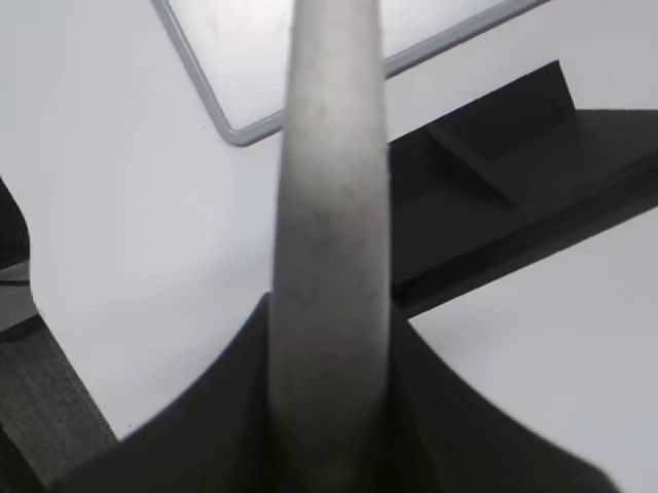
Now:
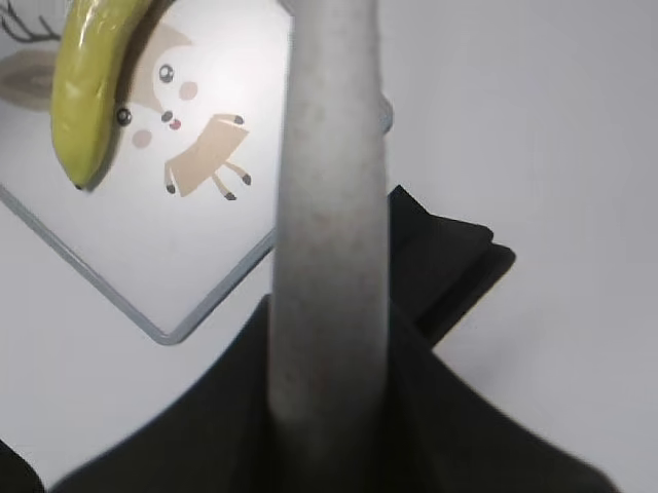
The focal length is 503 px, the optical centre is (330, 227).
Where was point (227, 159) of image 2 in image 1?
out of view
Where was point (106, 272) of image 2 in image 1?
[187, 30]
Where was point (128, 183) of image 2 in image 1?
out of view
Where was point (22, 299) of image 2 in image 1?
[76, 24]
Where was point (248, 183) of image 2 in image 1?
out of view
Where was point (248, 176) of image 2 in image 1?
out of view
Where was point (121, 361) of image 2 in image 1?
[167, 143]
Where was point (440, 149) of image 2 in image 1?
[621, 39]
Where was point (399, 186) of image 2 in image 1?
[553, 63]
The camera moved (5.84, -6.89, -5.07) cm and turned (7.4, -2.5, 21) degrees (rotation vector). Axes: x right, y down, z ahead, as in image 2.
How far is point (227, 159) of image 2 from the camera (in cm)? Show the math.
In image 1: out of view, so can't triangulate
Depth ≈ 33.4 cm
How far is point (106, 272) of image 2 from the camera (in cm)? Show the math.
In image 1: (187, 30)
Lens distortion: small
With the camera's turn undone = (187, 30) rotated by (-7.4, 2.5, -21) degrees = (168, 159)
Shift in y = 159 − 272 = -113 px
Pixels from centre = 159 − 227 = -68 px
Depth = (focal length × move down − pixels from centre × move ahead) ÷ shift = (503 × (-6.89) − (-68) × (-5.07)) ÷ (-113) = (-3465.67 − 344.76) ÷ (-113) = -3810.43 ÷ (-113) = 33.7 cm
